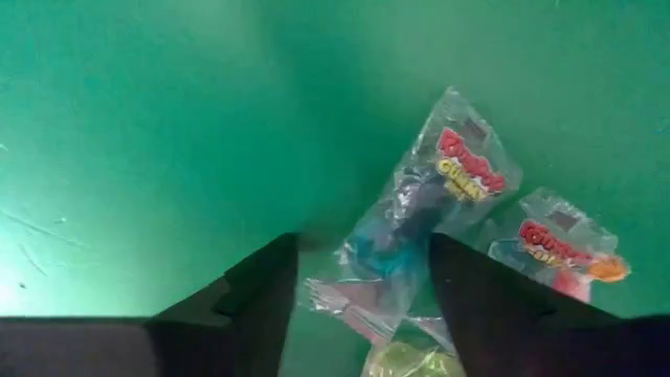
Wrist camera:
As far as I can tell, the spot at pixel (238, 70) is 8.9 cm from the camera.
Seen from the camera, the spot at pixel (215, 198) lies at a depth of 10.2 cm.
The spot at pixel (283, 331) appears at a camera distance of 8.7 cm.
As far as I can tell, the spot at pixel (268, 336) is 7.5 cm from the camera.
distance from the spot at pixel (221, 213) to the spot at pixel (453, 323) is roughly 7.3 cm
The camera sees the spot at pixel (320, 138) at a depth of 9.8 cm.
